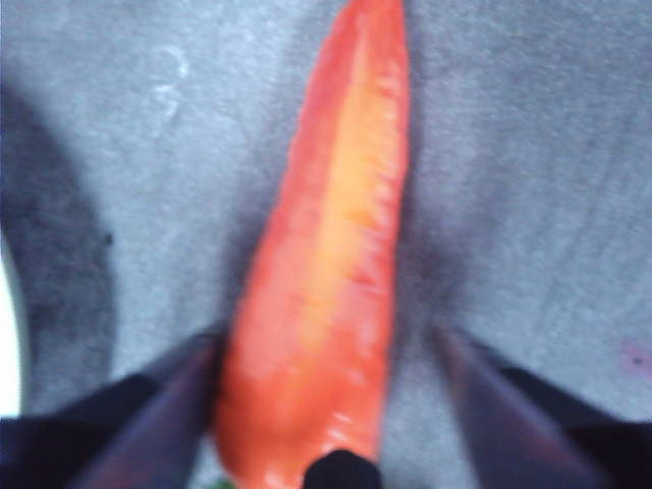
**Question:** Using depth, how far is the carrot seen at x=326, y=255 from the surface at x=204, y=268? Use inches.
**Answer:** A straight line from the carrot seen at x=326, y=255 to the surface at x=204, y=268 would be 2.1 in long.

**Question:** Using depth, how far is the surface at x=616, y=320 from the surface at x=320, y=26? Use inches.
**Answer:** A straight line from the surface at x=616, y=320 to the surface at x=320, y=26 would be 4.9 in long.

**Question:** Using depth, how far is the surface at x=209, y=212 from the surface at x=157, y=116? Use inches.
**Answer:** A straight line from the surface at x=209, y=212 to the surface at x=157, y=116 would be 1.3 in long.

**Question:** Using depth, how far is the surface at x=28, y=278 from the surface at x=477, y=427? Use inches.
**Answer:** A straight line from the surface at x=28, y=278 to the surface at x=477, y=427 would be 5.3 in long.

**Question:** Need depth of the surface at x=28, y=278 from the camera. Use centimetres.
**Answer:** The surface at x=28, y=278 sits 14.1 cm from the camera.

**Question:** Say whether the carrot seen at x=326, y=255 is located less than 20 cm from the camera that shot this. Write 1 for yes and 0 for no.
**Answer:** 1

